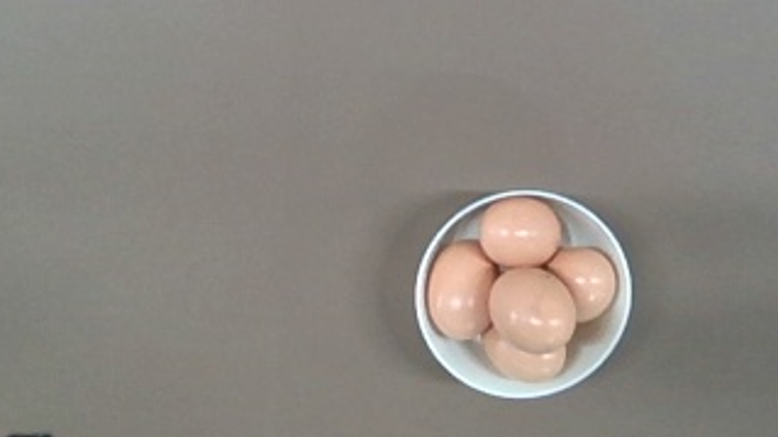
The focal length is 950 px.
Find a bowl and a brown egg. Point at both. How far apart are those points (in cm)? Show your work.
Bowl: pixel (596, 340), depth ≈ 53.1 cm
Brown egg: pixel (584, 272), depth ≈ 52.0 cm
Difference across the image ≈ 4.1 cm
Depth difference = 53.1 - 52.0 = 1.1 cm
Total distance = √(difference across the image² + depth difference²) = √(4.1² + 1.1²) = 4.2 cm
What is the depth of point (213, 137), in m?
0.552
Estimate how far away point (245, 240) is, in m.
0.561
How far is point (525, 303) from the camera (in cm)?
49.4
